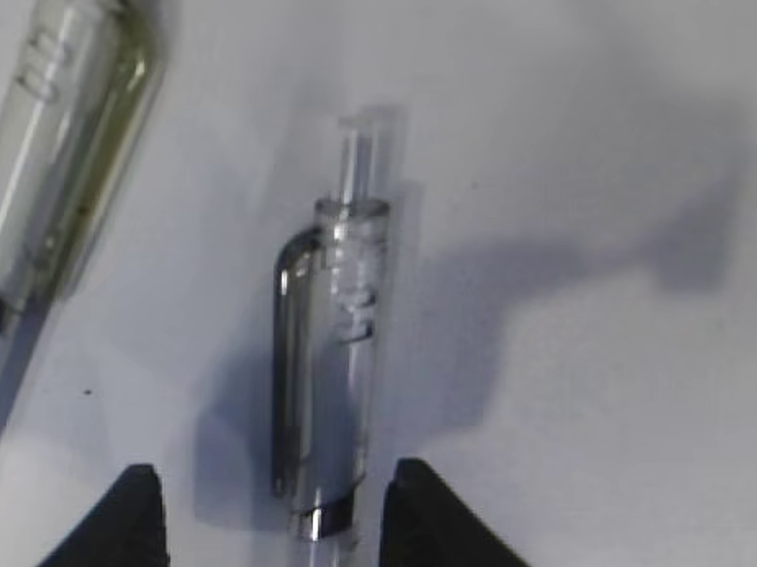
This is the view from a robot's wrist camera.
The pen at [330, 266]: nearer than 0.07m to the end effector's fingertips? yes
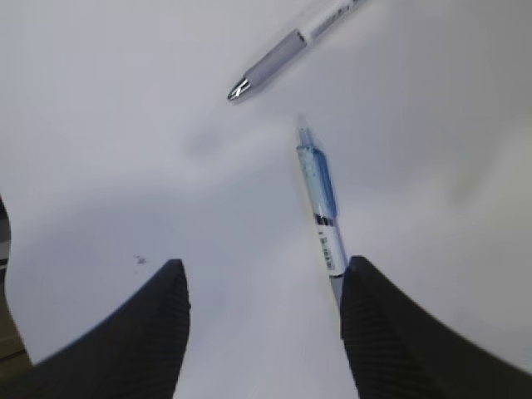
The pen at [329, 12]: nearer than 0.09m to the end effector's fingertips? no
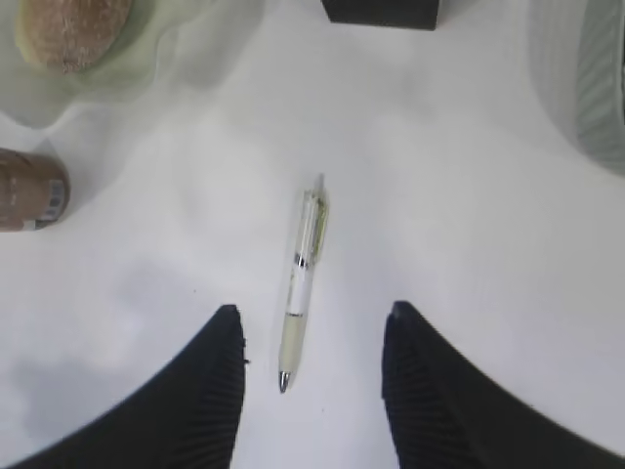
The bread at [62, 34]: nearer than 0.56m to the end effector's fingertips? yes
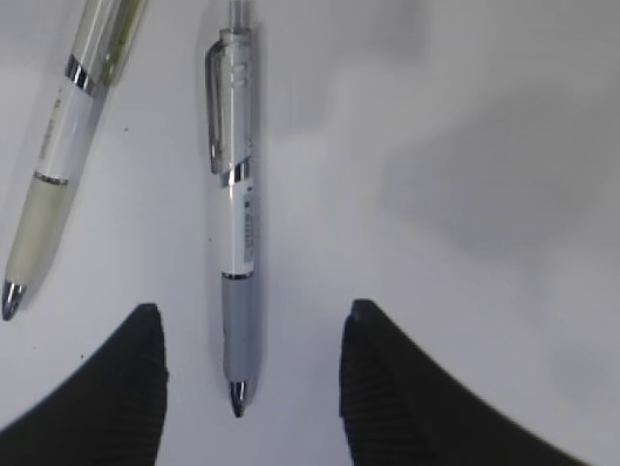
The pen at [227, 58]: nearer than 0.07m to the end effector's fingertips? no
